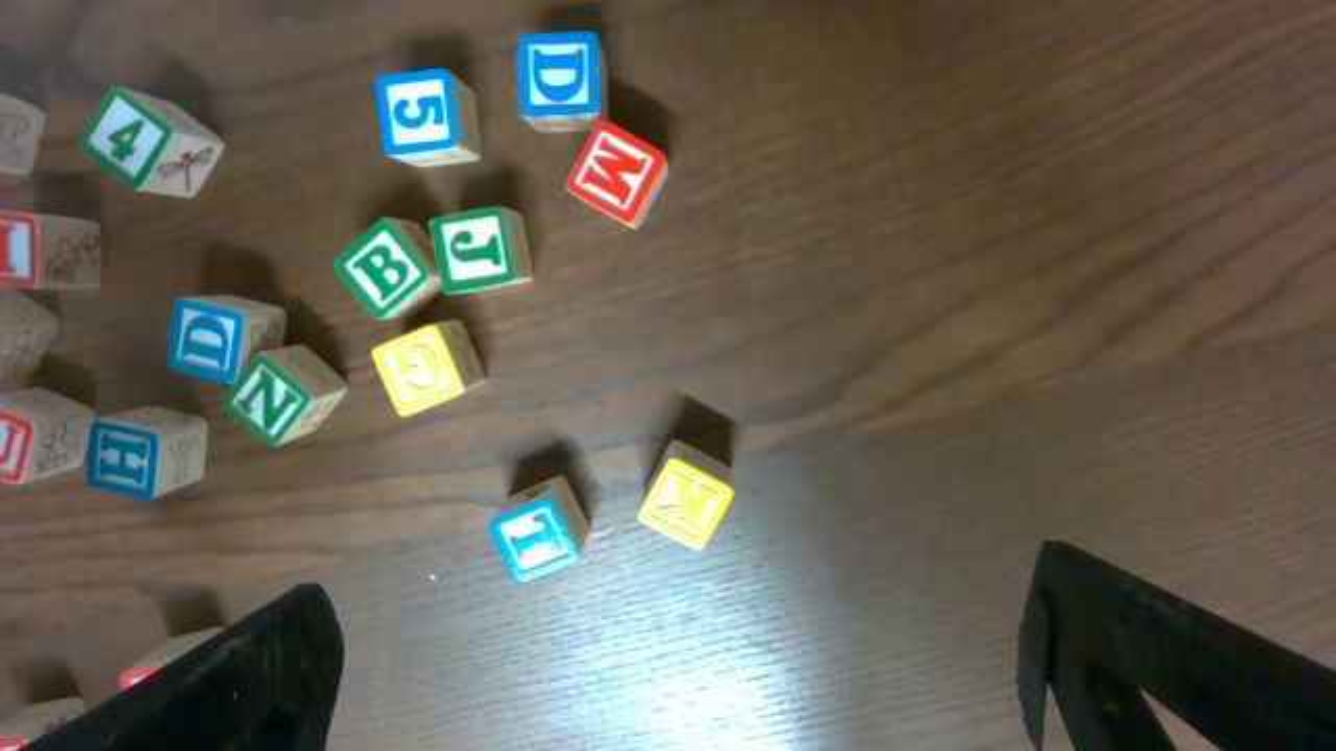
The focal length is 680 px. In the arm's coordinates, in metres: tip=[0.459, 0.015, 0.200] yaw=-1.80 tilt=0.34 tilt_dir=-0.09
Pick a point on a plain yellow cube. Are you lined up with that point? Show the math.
Plain yellow cube: at (428, 366)
Where the gripper would land: (687, 408)
Offset right in the picture ≈ -0.104 m
Offset up in the picture ≈ 0.021 m
Picture right, in the arm's axes = (cos(yaw), sin(yaw)) = (cos(-1.80), sin(-1.80)) = (-0.227, -0.974)
Picture up, in the arm's axes = (-sin(yaw), cos(yaw)) = (0.974, -0.227)
Move = offset right * picture right + offset up * picture up = -0.104 * (-0.227, -0.974) + 0.021 * (0.974, -0.227) = (0.044, 0.097) m
Target = tip + move = (0.459, 0.015) + (0.044, 0.097) = (0.503, 0.112) m
Length of the move = sqrt(0.044^2 + 0.097^2) = 0.107 m
Lined up (within 0.02 m)? 0.107 >= 0.02, so no
